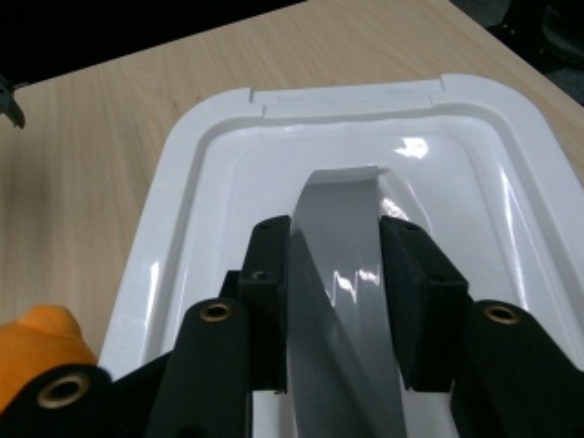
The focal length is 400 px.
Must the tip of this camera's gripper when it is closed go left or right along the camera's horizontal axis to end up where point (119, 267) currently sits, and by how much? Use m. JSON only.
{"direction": "left", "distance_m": 0.142}

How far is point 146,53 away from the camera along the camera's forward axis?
1.514 ft

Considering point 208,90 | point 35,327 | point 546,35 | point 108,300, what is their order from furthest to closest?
point 546,35
point 208,90
point 108,300
point 35,327

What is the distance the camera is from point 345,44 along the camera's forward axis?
433mm

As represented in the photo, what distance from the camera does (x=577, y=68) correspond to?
137.1 cm

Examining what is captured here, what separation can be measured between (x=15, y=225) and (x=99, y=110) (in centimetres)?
14.4

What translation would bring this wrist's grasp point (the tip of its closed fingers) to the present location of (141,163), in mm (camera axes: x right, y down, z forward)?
(-147, -58, 252)

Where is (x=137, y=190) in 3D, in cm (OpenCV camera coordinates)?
(-13.4, -2.5, 34.5)

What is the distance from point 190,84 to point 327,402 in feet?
1.329

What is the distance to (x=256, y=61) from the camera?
17.00 inches

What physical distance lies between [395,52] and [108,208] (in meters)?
0.325

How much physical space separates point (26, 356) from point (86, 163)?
22.7cm

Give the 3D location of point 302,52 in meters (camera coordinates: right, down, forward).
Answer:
(0.011, -0.183, 0.434)

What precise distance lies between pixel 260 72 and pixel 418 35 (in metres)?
0.179

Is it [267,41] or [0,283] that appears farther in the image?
[267,41]

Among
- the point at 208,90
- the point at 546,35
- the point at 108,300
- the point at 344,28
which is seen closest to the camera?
the point at 108,300

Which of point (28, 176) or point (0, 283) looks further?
point (28, 176)

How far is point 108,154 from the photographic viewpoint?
14.73 inches

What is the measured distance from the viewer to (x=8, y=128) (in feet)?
1.345

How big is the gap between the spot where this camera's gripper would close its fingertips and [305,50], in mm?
375

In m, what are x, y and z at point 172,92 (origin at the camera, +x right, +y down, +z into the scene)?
(-0.125, -0.133, 0.416)

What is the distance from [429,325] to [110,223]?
31.4 centimetres

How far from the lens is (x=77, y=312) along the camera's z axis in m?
0.286

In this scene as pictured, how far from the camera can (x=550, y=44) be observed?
1.378 metres

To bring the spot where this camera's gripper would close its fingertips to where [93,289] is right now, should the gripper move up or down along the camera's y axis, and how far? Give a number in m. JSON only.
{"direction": "down", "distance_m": 0.046}

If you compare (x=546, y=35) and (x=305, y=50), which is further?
(x=546, y=35)

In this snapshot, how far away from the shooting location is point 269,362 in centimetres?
7.1
